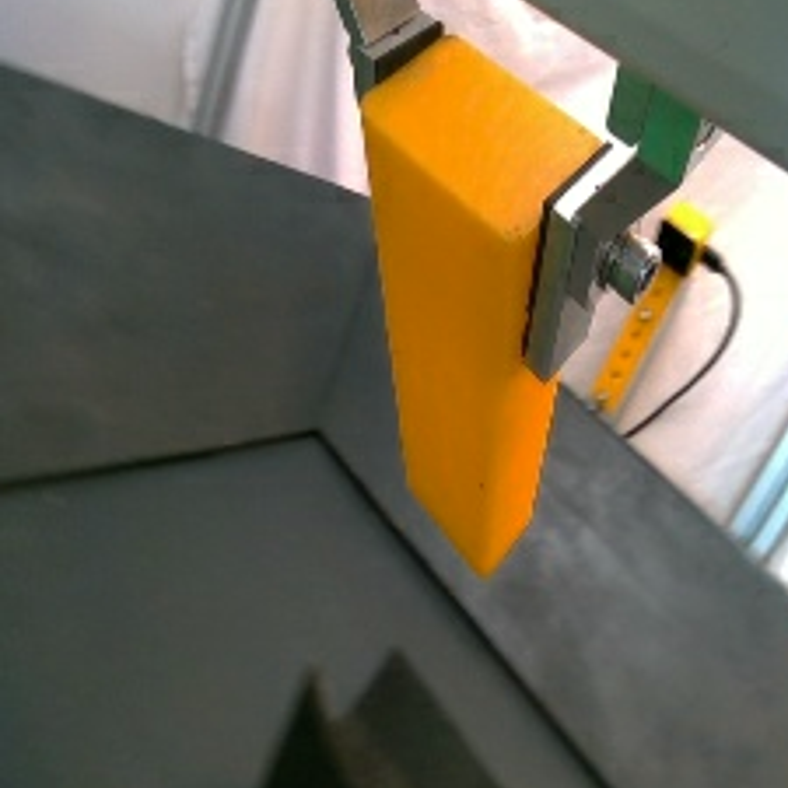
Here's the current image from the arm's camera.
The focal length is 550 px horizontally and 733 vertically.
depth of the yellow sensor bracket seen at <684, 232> roughly 20.8 inches
